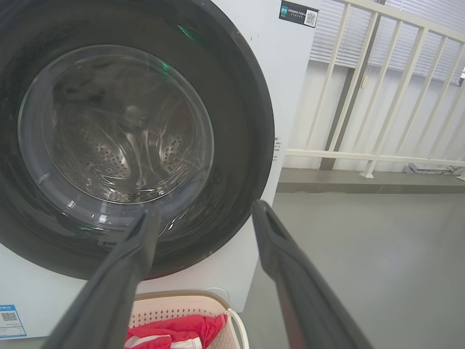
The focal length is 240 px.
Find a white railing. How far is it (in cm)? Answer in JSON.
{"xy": [460, 156], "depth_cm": 204.9}
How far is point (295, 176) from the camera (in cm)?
168.5
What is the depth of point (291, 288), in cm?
6.8
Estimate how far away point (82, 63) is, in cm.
34.8
